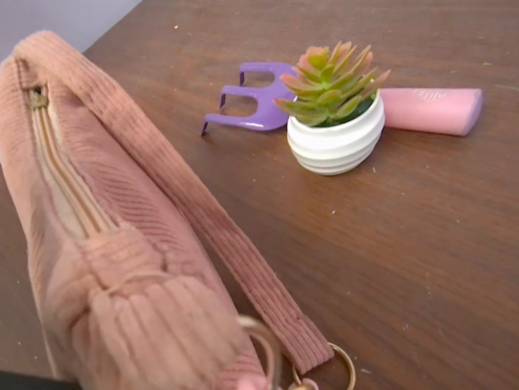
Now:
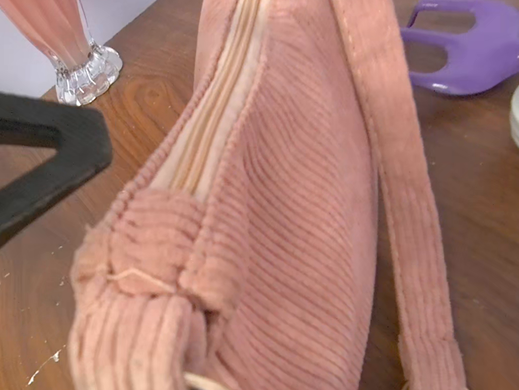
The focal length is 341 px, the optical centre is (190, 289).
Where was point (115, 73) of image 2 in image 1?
hidden
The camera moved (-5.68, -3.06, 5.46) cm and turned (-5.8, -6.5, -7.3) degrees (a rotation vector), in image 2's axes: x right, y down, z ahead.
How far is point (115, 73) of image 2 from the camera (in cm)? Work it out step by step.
Same point in image 1: hidden, so can't triangulate
Depth by eye ≈ 44.8 cm
